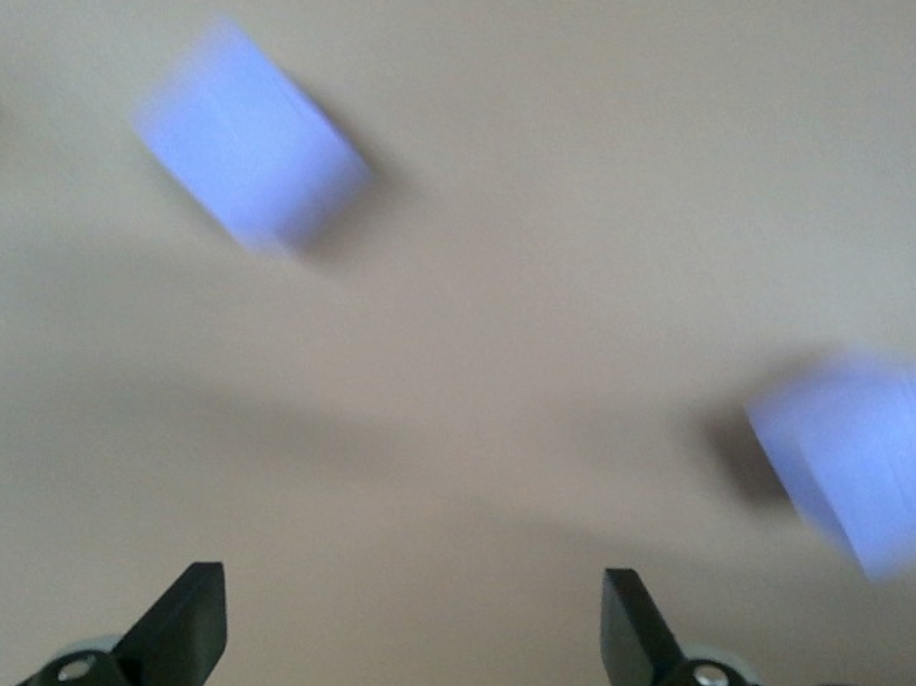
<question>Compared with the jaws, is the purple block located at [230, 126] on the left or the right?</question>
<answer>Left</answer>
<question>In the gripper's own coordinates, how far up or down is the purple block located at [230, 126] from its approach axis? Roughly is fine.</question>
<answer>15cm up</answer>
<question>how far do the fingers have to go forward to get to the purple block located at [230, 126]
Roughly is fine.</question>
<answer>10cm</answer>
